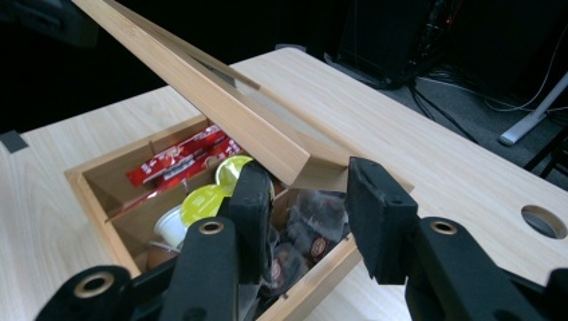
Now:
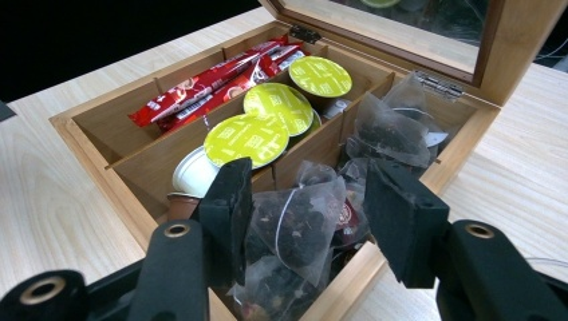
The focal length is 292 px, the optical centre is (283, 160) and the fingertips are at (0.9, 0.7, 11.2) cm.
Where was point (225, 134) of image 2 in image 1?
[197, 201]
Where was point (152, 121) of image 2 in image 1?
[144, 182]
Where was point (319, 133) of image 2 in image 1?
[278, 198]
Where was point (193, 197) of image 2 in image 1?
[168, 247]
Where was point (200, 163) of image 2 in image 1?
[176, 218]
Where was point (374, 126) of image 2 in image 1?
[310, 203]
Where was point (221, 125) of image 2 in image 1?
[196, 192]
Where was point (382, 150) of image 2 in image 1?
[312, 223]
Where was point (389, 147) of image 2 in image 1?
[317, 222]
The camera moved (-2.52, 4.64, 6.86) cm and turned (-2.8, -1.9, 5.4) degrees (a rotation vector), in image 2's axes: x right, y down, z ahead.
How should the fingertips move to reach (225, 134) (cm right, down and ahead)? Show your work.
In image 1: (197, 201)
Lens distortion: small
Without the rotation = (197, 201) rotated by (2.8, 1.9, -5.4) degrees = (211, 194)
Shift in y = 194 - 134 = 60 px
Pixels from centre = 194 - 160 = 34 px
Depth = (focal length · move down - pixels from centre · move ahead) / shift = (292 · 4.64 - 34 · 6.86) / 60 = (1354.88 - 233.24) / 60 = 1121.64 / 60 = 18.7 cm
Right of the camera = (x - centre x) · depth / focal length = (225 - 283) · 18.7 / 292 = -3.7 cm
Down from the camera = (y - centre y) · depth / focal length = (134 - 160) · 18.7 / 292 = -1.7 cm
Offset = (right, down, depth) - fingertips = (-3.7, -1.7, 18.7) - (0.9, 0.7, 11.2) = (-4.6, -2.4, 7.5) cm
Between the fingers? no
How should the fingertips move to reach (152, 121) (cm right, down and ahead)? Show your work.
In image 1: (144, 182)
Lens distortion: small
Without the rotation = (144, 182) rotated by (2.8, 1.9, -5.4) degrees = (158, 180)
Shift in y = 180 - 121 = 59 px
Pixels from centre = 180 - 160 = 20 px
Depth = (focal length · move down - pixels from centre · move ahead) / shift = (292 · 4.64 - 20 · 6.86) / 59 = (1354.88 - 137.2) / 59 = 1217.68 / 59 = 20.6 cm
Right of the camera = (x - centre x) · depth / focal length = (152 - 283) · 20.6 / 292 = -9.2 cm
Down from the camera = (y - centre y) · depth / focal length = (121 - 160) · 20.6 / 292 = -2.8 cm
Offset = (right, down, depth) - fingertips = (-9.2, -2.8, 20.6) - (0.9, 0.7, 11.2) = (-10.1, -3.5, 9.4) cm
Between the fingers? no
